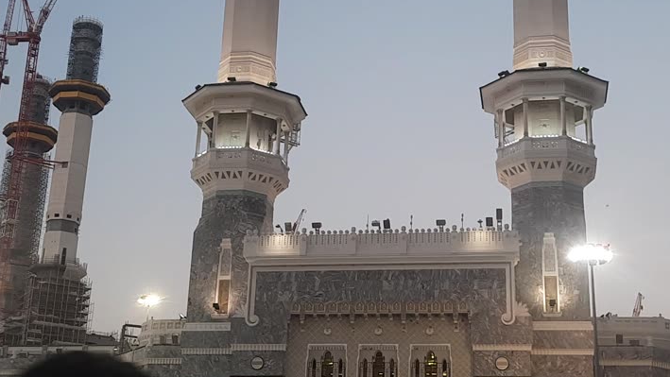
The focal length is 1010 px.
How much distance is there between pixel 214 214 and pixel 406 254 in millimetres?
13006

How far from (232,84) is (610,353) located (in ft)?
86.3

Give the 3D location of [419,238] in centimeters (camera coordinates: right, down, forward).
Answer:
(432, 257, 5181)

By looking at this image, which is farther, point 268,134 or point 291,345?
point 268,134

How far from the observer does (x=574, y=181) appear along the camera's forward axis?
56.0m

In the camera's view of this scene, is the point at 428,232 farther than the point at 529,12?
No

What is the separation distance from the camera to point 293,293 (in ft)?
171

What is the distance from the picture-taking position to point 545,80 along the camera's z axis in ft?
187

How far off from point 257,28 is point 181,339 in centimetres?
2090

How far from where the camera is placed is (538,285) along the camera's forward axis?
53858mm

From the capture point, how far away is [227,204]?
58392 millimetres

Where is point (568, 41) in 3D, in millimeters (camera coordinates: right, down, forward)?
(14181, -8960, 60951)

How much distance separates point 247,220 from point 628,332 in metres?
21.9

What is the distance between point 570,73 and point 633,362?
16464 millimetres

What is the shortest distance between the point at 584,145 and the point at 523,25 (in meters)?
9.33

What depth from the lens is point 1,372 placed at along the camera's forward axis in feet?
195

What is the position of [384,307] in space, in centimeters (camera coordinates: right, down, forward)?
(244, 590, 5003)

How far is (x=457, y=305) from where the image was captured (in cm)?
4982

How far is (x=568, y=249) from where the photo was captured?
2116 inches

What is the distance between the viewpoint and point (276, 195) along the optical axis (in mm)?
60701

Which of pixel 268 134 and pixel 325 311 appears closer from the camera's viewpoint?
pixel 325 311
